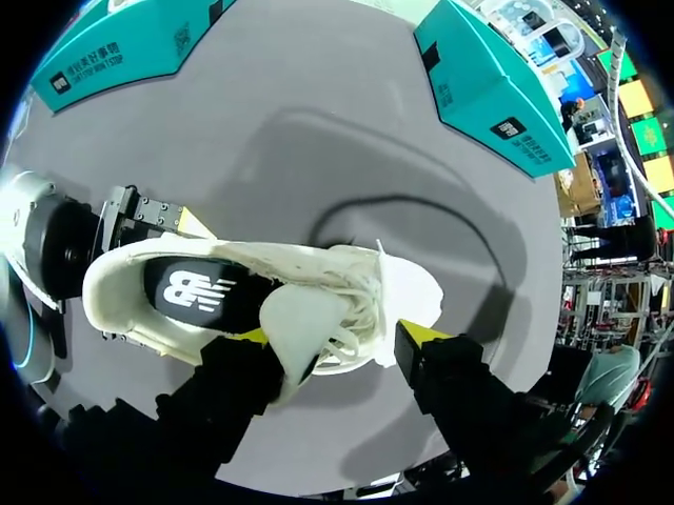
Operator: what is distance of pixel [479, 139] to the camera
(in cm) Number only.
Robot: 31.3
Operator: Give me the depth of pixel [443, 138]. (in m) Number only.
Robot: 0.290
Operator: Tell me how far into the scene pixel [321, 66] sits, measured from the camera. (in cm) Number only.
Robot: 23.7
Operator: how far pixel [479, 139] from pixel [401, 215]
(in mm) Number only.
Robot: 242
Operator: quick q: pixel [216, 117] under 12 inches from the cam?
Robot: yep
